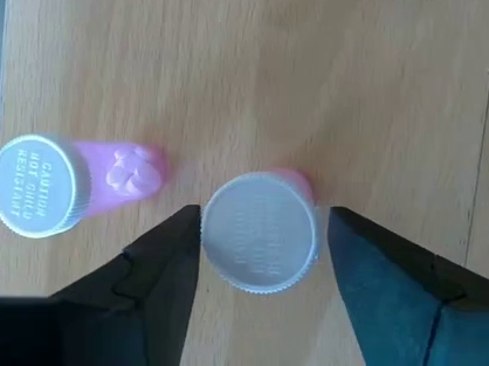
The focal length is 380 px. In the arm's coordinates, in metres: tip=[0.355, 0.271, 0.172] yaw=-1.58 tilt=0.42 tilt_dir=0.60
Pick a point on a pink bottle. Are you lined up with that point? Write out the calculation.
Pink bottle: at (259, 233)
Spot straight below the gripper: (272, 224)
Gap right in the image ≈ -0.001 m
Gap up in the image ≈ 0.000 m
Image right, in the arm's axes = (cos(yaw), sin(yaw)) = (cos(-1.58), sin(-1.58)) = (-0.009, -1.000)
Image up, in the arm's axes = (-sin(yaw), cos(yaw)) = (1.000, -0.009)
Move = gap right * image right + gap up * image up = -0.001 * (-0.009, -1.000) + 0.000 * (1.000, -0.009) = (0.000, 0.001) m
Target = tip + move = (0.355, 0.271) + (0.000, 0.001) = (0.355, 0.272) m
Length of the move = sqrt(0.000^2 + 0.001^2) = 0.001 m
Lined up (within 0.02 m)? 0.001 < 0.02, so yes
